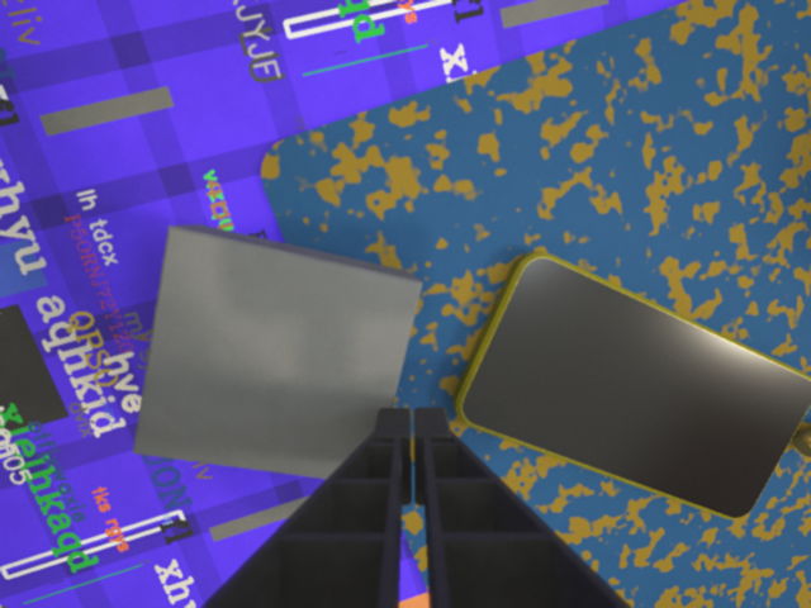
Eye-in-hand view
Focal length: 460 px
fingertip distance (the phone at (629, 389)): 93 millimeters
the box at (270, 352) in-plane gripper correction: left: 41 millimeters / up: 28 millimeters
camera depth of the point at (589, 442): 180 millimeters
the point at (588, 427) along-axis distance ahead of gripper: 39 millimeters
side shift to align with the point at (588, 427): right: 69 millimeters
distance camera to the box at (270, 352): 132 millimeters
